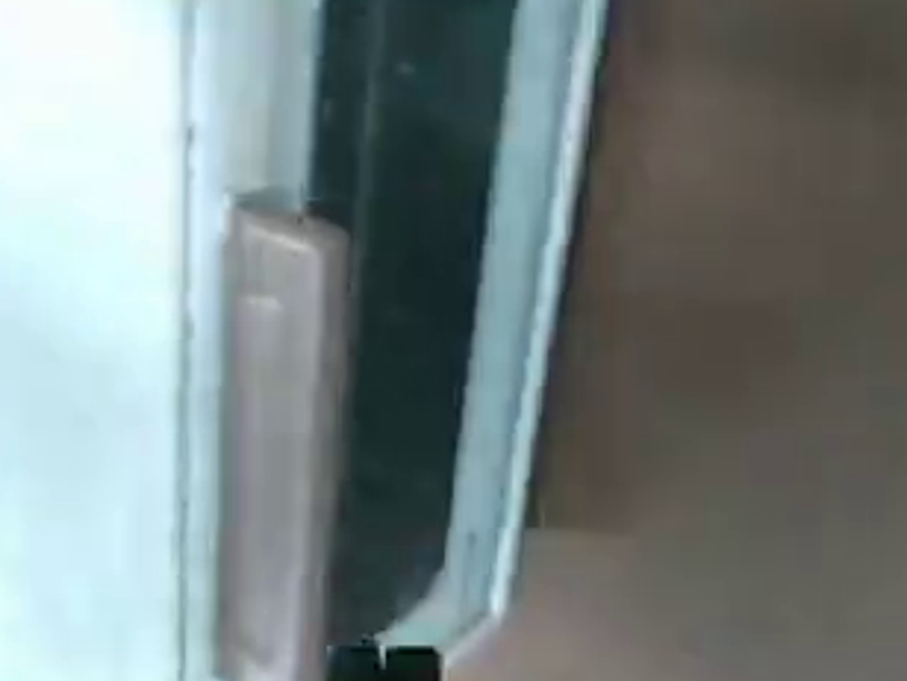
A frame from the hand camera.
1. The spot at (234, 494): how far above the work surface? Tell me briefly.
It's 183 millimeters up.
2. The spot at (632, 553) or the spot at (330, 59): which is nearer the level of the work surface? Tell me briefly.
The spot at (632, 553) is lower.
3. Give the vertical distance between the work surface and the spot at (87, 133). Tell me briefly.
Its height is 196 millimeters.
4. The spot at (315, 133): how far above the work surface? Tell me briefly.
It's 150 millimeters up.
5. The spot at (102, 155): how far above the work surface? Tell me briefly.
Its height is 196 millimeters.
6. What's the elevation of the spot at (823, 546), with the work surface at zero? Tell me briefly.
Its height is 0 millimeters.
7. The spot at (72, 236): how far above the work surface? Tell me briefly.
Its height is 196 millimeters.
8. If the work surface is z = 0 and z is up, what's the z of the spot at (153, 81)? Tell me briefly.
Its height is 195 millimeters.
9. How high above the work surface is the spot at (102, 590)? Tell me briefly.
It's 196 millimeters up.
